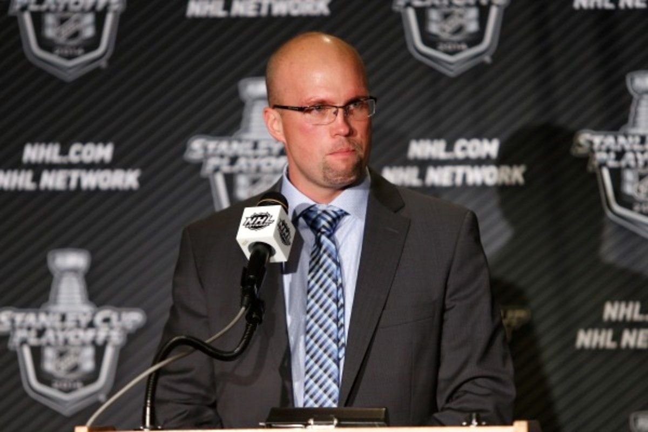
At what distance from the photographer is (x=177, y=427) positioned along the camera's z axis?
562cm

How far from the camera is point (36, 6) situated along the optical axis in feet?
27.8

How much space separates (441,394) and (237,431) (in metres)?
1.84

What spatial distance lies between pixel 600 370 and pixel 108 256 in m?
1.98

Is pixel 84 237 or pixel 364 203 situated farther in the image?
pixel 84 237

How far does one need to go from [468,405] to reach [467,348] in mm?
307

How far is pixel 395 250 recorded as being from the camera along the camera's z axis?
5.94 m

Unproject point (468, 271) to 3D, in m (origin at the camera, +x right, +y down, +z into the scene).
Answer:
(0.41, 0.16, 5.92)

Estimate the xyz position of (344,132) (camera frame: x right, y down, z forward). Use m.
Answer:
(0.06, -0.23, 5.75)

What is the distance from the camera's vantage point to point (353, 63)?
5.96 metres

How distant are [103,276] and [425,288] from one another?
2.65 metres

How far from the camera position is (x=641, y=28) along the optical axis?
8.04 meters

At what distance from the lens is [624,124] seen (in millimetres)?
7937

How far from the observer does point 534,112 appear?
8047mm

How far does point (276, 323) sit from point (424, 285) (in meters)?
0.43

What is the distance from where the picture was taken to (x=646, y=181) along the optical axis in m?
7.87

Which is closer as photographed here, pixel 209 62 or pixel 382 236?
pixel 382 236

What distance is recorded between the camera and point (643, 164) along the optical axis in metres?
7.86

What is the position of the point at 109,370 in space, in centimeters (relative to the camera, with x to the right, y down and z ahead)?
(-83, 60, 810)

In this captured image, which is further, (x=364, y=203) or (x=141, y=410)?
(x=141, y=410)

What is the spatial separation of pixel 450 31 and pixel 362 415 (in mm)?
4034
